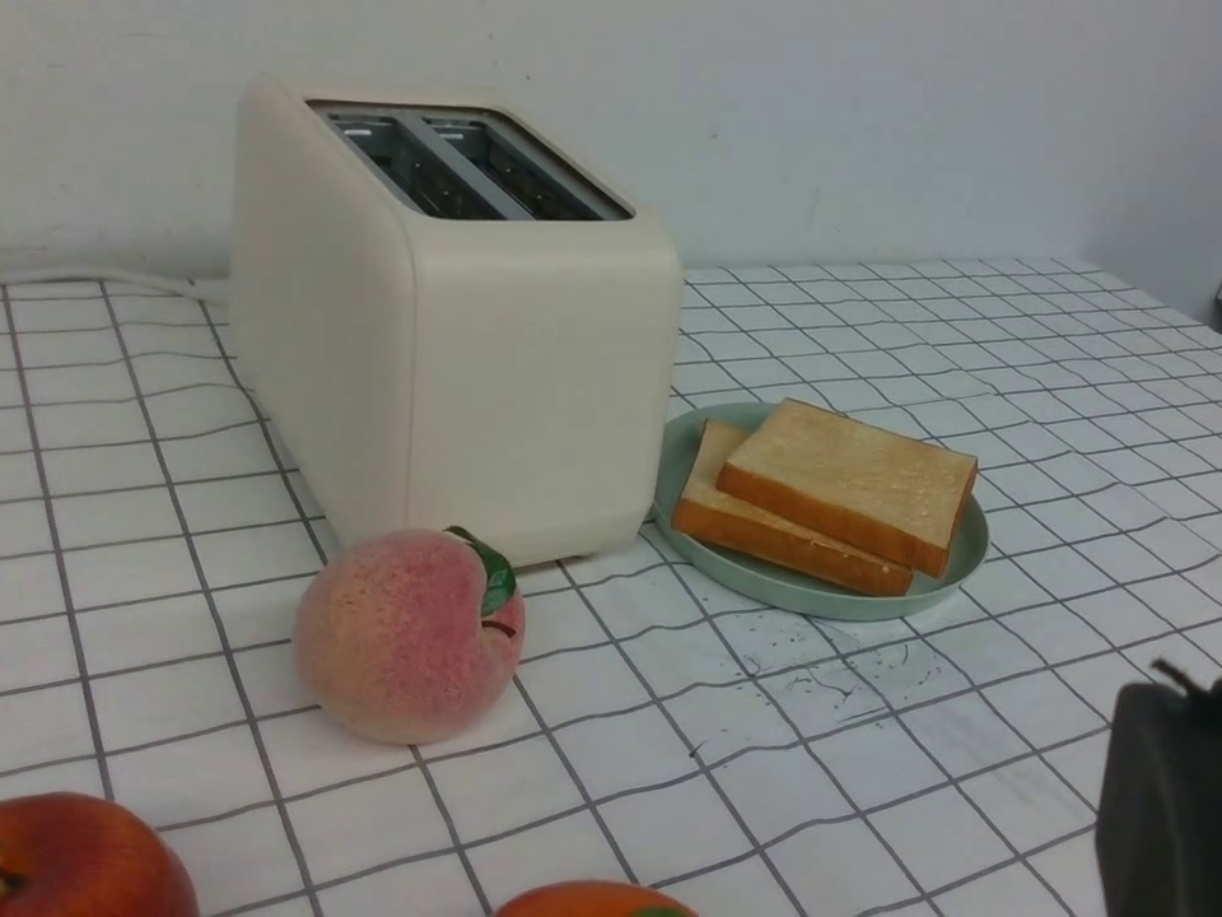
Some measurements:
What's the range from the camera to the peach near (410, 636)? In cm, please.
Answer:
It's about 38.3 cm away.
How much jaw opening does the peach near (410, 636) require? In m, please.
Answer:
Close to 0.079 m.
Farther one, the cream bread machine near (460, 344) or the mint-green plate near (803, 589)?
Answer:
That's the mint-green plate.
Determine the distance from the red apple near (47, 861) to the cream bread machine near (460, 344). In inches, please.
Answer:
Looks like 8.5 in.
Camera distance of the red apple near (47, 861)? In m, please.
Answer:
Estimated at 0.265 m.
